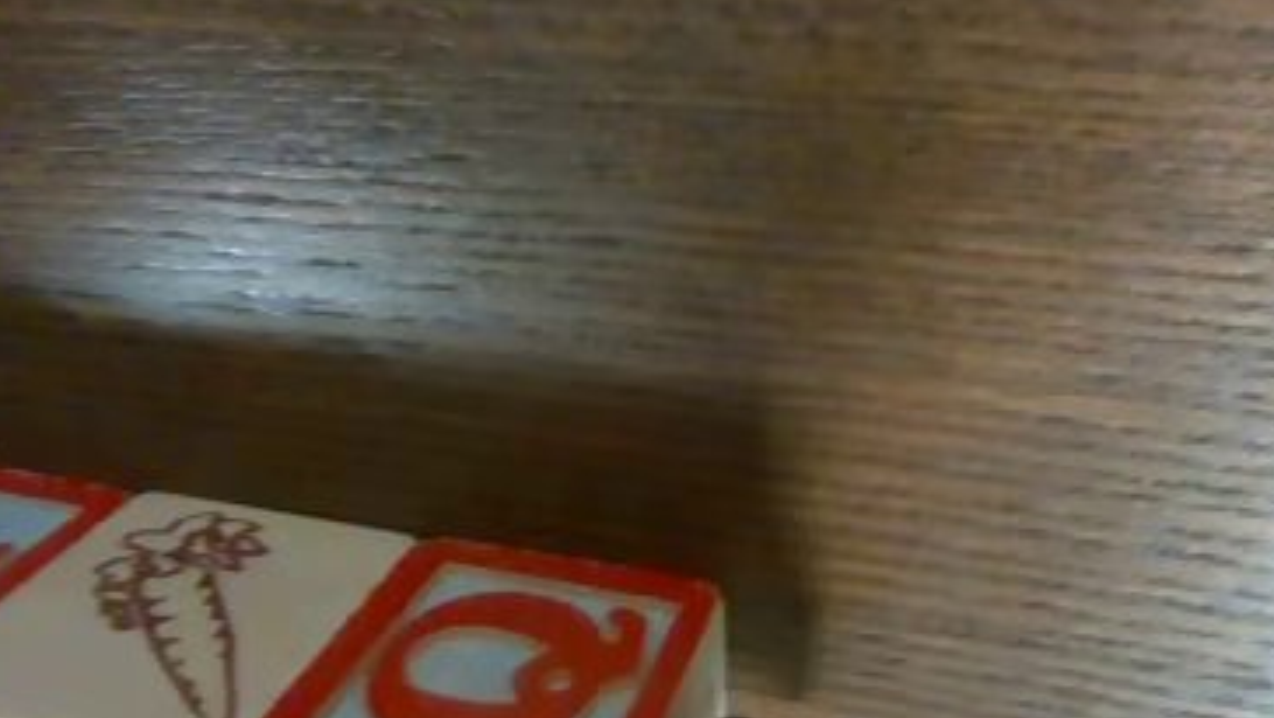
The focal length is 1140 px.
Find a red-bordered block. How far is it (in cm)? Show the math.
Location: (610, 625)
Opposite edges: (327, 645), (670, 715)
Apparent size = √((670 − 327)² + (715 − 645)²) = 350 px
Actual size ≈ 2.9 cm
Distance = focal length × actual size / apparent size = 1140 × 2.9 / 350 = 9.4 cm
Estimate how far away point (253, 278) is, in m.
0.10
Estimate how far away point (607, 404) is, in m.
0.10
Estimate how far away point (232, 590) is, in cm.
9.7
